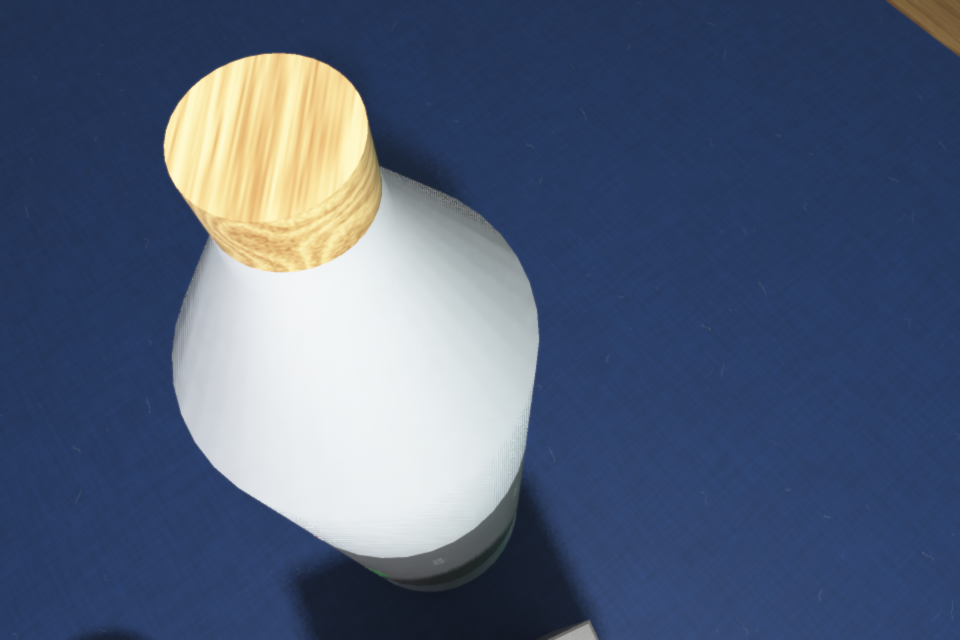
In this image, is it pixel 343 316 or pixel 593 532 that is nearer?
pixel 343 316

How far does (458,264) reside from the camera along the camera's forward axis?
15.7 cm

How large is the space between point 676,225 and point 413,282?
0.347 m

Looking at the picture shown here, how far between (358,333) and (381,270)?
12mm

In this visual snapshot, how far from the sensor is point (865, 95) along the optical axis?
0.495 meters

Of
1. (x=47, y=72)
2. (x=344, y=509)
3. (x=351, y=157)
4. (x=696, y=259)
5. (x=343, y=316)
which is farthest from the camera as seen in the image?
(x=47, y=72)

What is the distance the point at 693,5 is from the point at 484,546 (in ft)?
1.317

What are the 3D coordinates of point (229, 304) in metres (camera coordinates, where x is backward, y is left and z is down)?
(-0.139, 0.045, -0.003)

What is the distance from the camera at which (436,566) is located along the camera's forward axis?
282 mm

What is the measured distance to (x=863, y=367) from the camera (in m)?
0.425

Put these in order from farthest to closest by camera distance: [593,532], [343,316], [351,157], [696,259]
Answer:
[696,259] > [593,532] > [343,316] > [351,157]

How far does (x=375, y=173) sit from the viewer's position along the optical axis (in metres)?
0.122

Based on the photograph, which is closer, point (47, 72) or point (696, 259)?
point (696, 259)

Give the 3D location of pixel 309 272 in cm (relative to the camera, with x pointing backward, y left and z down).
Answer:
(-12.5, 2.7, -0.8)

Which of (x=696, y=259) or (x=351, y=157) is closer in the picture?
(x=351, y=157)

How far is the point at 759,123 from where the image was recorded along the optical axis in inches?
19.22

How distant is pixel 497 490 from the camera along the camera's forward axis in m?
0.224

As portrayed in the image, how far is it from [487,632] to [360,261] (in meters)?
0.295

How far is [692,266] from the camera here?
1.478ft

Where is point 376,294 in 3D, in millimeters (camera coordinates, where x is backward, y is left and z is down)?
(-137, 18, -4)

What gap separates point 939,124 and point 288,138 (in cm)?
49.5

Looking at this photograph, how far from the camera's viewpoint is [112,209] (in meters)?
0.474

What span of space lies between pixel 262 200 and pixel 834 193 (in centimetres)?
43.6
